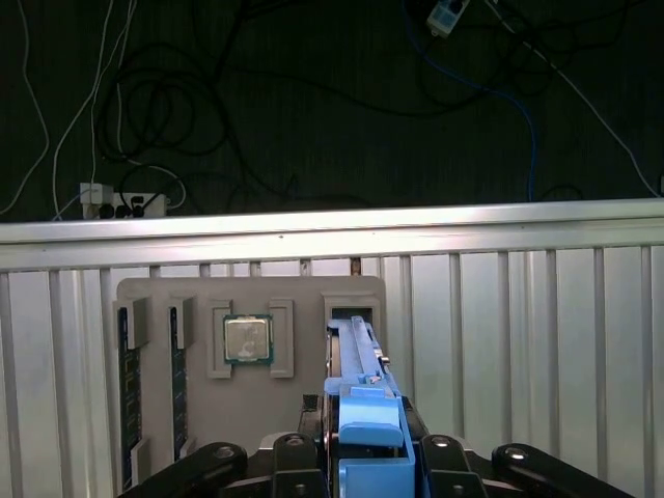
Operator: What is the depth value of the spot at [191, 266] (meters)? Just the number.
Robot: 0.325
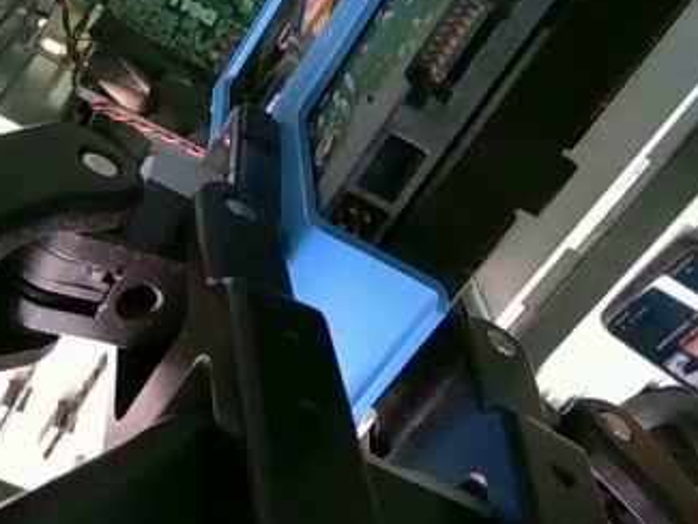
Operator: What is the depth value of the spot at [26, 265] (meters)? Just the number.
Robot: 0.102
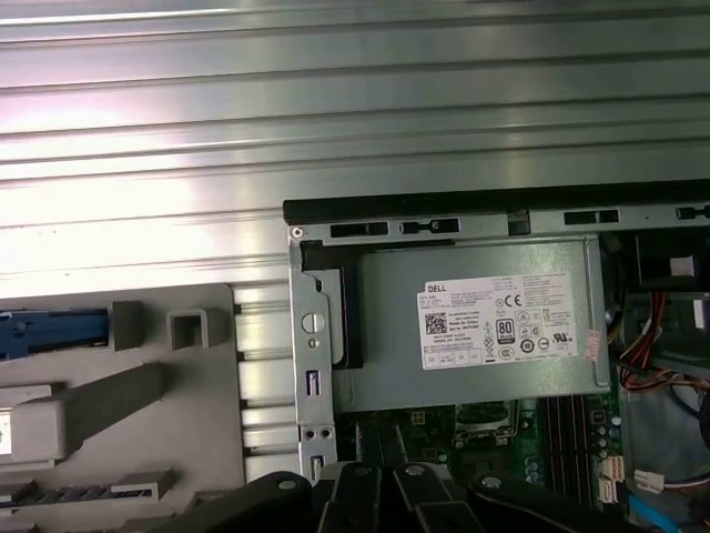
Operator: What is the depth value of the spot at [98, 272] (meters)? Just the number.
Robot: 0.369
